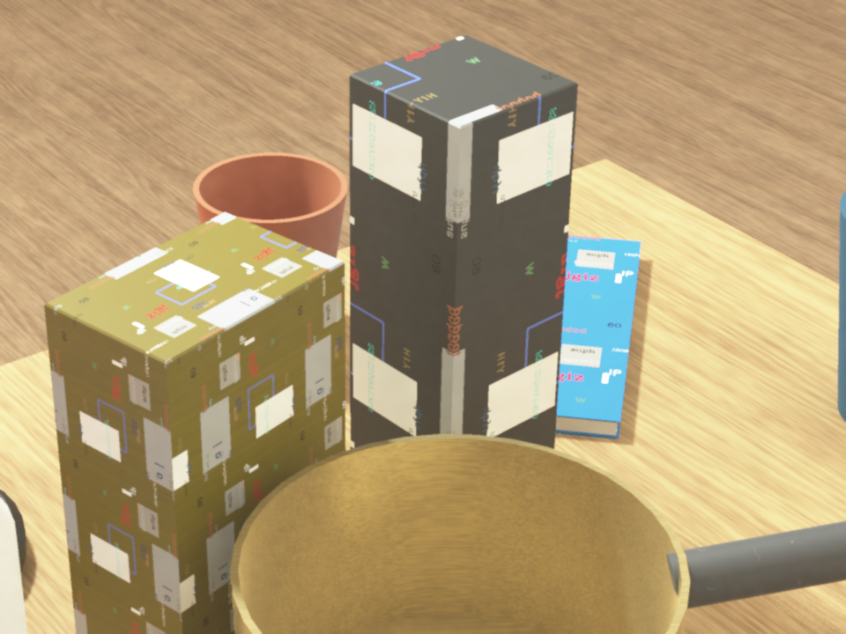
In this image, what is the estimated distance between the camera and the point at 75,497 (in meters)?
0.77

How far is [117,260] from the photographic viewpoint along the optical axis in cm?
299.6

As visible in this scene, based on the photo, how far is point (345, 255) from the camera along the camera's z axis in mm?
1109

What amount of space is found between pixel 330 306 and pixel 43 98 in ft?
9.36

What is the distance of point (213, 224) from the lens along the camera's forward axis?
2.576ft

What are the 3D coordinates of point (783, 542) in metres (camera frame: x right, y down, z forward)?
(0.135, 0.084, 0.717)

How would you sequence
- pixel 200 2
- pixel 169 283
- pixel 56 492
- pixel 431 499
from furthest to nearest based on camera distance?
pixel 200 2
pixel 56 492
pixel 431 499
pixel 169 283

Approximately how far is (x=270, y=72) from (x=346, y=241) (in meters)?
0.68

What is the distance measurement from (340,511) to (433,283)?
0.10 m

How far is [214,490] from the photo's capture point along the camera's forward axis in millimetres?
744

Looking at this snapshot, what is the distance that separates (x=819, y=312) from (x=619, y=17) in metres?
2.90

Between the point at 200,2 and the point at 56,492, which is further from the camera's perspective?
the point at 200,2

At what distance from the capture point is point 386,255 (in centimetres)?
82.5

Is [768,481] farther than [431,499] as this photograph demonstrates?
Yes

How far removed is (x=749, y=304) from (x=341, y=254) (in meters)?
0.23

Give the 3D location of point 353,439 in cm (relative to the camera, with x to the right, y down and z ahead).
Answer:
(-3.2, 5.7, 89.4)

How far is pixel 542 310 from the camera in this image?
2.767 ft

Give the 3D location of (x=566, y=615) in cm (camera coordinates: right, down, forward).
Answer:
(6.0, 12.5, 80.8)

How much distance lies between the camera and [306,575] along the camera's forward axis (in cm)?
78.3

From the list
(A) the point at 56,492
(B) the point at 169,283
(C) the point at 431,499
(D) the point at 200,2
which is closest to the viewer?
(B) the point at 169,283

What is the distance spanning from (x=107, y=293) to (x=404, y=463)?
142 mm

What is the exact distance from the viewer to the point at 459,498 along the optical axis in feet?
2.62

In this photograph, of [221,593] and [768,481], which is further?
[768,481]
